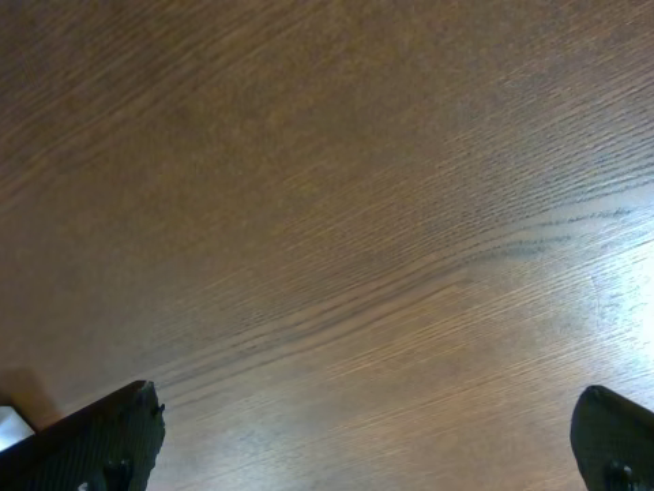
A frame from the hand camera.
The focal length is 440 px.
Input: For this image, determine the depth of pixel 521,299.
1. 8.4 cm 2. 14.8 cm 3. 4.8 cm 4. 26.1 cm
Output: 4
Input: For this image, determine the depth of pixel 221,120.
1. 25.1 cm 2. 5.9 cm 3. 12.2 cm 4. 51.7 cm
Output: 1
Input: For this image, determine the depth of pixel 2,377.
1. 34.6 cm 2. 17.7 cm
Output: 1
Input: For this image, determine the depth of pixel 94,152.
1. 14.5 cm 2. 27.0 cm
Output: 2
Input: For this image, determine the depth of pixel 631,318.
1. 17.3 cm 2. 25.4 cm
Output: 2
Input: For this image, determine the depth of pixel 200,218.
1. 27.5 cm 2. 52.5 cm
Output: 1
